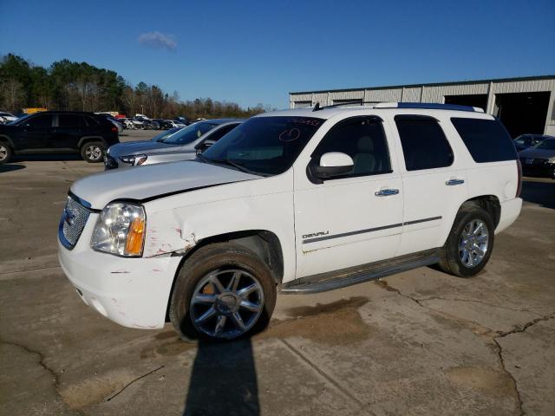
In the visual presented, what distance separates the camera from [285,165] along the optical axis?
3.43m

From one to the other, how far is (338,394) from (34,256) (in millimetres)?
4155

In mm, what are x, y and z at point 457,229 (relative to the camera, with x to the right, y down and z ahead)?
(1935, 228, 4508)

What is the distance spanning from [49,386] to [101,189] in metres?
1.40

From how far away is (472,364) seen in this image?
10.2 ft

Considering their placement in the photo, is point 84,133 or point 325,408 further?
point 84,133

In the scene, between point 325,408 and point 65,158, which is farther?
point 65,158

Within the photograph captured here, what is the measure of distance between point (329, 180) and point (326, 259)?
0.67m

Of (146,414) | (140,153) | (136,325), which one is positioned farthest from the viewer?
(140,153)

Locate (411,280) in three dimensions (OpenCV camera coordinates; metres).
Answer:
(1.53, 0.83, 4.79)

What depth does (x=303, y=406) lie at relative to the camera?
260cm

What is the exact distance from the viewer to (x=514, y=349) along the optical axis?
3334 millimetres

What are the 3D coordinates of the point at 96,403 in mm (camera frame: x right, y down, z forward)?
(-1118, 1209, 2592)

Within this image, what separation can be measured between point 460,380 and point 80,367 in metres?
2.66

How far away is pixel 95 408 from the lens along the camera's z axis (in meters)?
2.54

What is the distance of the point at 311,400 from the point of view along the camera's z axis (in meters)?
2.65

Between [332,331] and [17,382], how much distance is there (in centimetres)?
231

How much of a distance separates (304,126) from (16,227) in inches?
198

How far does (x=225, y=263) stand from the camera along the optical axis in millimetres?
3096

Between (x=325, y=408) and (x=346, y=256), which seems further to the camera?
(x=346, y=256)

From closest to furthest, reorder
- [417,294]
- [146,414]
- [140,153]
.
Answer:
[146,414], [417,294], [140,153]

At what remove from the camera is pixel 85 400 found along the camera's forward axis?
261cm

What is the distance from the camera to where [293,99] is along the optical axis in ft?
157
